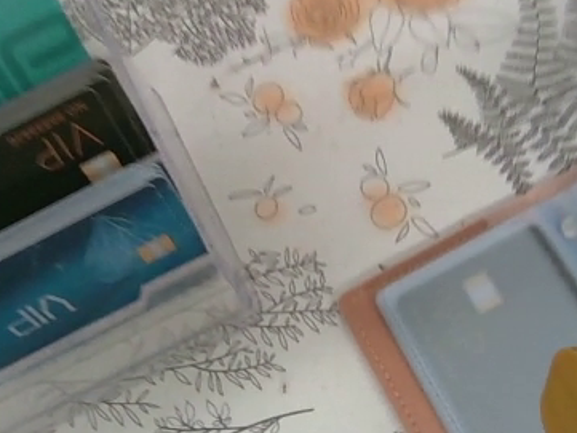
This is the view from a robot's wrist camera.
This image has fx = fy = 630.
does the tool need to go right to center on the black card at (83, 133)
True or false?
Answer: False
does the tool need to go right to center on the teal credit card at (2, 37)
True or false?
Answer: False
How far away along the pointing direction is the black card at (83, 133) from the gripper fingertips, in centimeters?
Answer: ~10.4 centimeters
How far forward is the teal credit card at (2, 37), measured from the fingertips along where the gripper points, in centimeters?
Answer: ~11.8 centimeters
